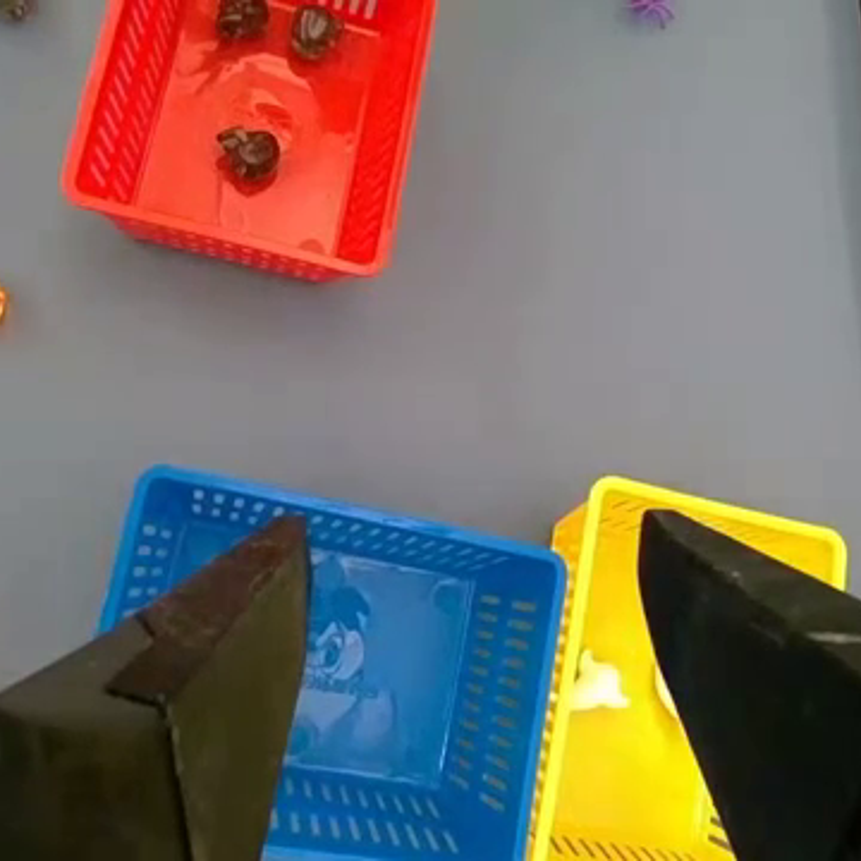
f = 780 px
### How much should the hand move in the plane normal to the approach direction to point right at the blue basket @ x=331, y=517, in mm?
34 millimetres left; 68 millimetres down.

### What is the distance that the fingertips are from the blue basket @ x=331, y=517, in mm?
163 millimetres.

